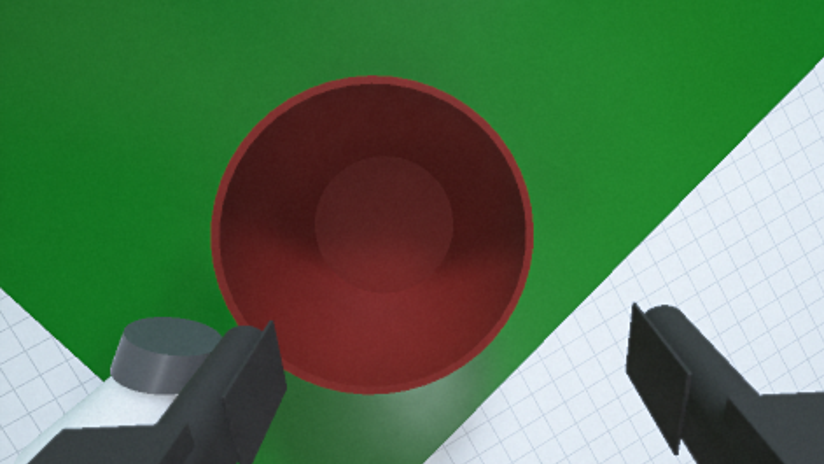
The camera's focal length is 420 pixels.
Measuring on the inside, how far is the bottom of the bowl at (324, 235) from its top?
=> ~4 centimeters.
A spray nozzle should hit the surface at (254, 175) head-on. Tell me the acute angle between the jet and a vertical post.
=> ~74 deg.
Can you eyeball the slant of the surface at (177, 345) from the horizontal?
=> ~90 deg.
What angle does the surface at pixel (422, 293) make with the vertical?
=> ~34 deg.
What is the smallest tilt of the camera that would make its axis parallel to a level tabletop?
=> ~84 deg.
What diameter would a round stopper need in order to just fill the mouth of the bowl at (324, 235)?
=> ~10 centimeters.
